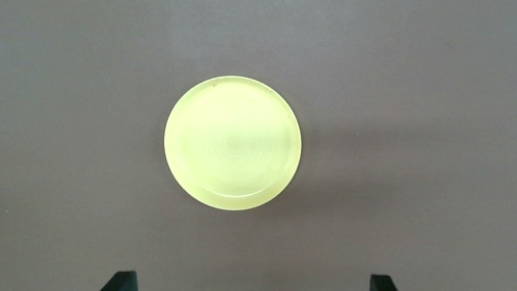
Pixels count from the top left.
viewer distance to the yellow plate: 551 mm.
the yellow plate breadth: 188 mm.
